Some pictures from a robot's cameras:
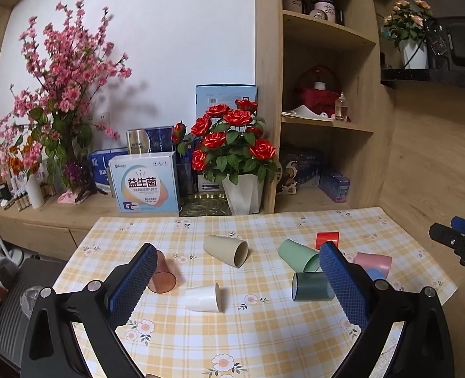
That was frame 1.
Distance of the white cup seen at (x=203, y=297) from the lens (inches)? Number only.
13.7
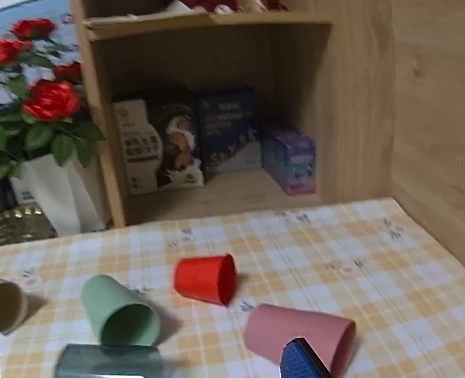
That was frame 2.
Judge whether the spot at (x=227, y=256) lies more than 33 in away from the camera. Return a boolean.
False
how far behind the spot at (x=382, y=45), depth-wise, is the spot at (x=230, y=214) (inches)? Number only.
4.7
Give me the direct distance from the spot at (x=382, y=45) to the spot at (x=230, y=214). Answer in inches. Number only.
17.7
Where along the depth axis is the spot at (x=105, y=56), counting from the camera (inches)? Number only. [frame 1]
28.5
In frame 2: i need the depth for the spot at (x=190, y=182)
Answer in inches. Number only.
34.7
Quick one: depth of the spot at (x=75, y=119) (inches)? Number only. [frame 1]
28.8
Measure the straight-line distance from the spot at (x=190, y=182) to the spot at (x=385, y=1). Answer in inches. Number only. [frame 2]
23.0
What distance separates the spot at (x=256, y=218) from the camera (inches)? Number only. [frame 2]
27.0
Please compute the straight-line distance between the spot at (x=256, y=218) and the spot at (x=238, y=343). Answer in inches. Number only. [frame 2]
12.0
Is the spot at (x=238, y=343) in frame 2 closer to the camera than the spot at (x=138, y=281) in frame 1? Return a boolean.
False
